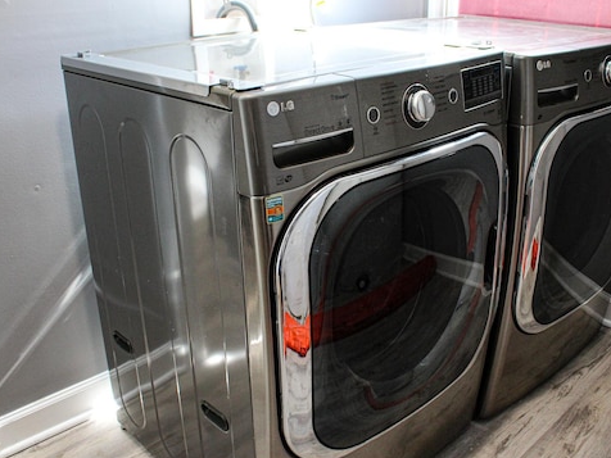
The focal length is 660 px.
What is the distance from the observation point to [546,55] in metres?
1.37

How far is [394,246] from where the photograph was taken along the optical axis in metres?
1.25

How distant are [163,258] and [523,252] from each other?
0.80m

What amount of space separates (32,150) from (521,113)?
42.3 inches

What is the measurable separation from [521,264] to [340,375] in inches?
21.7

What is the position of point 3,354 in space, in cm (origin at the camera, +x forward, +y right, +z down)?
(158, -71, 30)

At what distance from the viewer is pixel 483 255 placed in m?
1.40

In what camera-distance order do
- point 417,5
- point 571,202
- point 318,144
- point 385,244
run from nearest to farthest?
point 318,144 < point 385,244 < point 571,202 < point 417,5

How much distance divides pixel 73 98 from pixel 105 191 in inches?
8.2

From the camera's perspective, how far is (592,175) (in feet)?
5.31

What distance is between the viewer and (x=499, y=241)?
4.65 feet

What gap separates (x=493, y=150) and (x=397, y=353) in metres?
0.45

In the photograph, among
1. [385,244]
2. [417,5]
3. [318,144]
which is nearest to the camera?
[318,144]

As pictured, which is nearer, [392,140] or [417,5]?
[392,140]

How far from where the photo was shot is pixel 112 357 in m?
1.69

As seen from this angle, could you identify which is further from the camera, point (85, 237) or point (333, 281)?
point (85, 237)

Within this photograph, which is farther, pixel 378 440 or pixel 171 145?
pixel 378 440

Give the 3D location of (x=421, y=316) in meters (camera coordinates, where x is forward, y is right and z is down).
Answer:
(1.36, 0.24, 0.18)

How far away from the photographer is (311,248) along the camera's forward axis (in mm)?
1051

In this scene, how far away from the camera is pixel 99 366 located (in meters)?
1.77

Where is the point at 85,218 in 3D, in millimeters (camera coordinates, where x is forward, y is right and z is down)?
(1561, -517, -24)

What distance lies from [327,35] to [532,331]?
36.0 inches

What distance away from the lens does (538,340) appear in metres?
1.71
